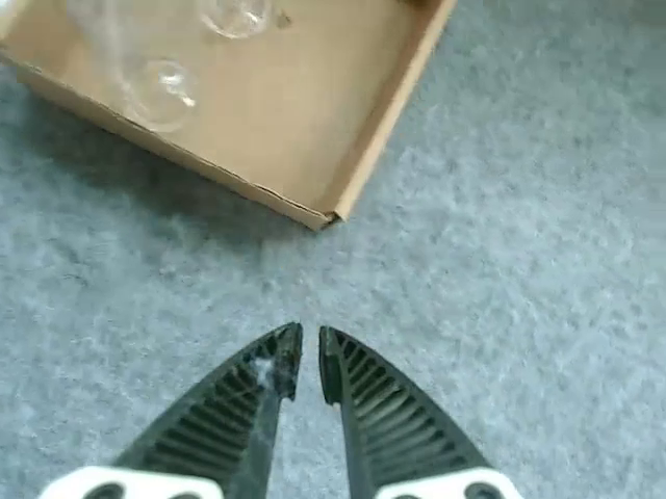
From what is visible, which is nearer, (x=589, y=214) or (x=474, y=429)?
(x=474, y=429)

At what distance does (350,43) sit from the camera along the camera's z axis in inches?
9.77

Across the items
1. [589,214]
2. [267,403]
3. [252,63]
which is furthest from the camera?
[589,214]

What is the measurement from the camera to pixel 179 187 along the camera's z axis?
0.219 m

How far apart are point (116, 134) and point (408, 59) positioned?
0.459ft

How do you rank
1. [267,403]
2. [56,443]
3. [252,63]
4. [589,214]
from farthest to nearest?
[589,214], [252,63], [56,443], [267,403]

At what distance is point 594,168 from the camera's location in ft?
0.888

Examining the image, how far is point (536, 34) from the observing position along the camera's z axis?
276mm

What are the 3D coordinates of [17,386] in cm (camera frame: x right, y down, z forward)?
(-13.7, 5.7, 19.6)

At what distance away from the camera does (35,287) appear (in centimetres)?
20.1

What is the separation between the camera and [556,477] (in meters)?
0.240

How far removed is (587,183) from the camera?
0.268 m

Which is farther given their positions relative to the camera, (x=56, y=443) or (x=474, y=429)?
(x=474, y=429)

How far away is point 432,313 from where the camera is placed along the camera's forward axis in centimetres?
23.7

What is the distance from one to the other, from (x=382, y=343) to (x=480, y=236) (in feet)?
0.254

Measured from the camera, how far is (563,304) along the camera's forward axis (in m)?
0.254

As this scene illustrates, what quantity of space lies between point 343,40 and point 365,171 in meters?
0.093

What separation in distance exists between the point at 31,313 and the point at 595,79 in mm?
320

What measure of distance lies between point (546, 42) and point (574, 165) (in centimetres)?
7.6

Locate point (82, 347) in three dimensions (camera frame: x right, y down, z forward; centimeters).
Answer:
(-11.2, 4.2, 20.2)

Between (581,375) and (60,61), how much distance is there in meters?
0.296

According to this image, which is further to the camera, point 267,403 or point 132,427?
point 132,427

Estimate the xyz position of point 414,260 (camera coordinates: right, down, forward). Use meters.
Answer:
(0.036, 0.005, 0.239)
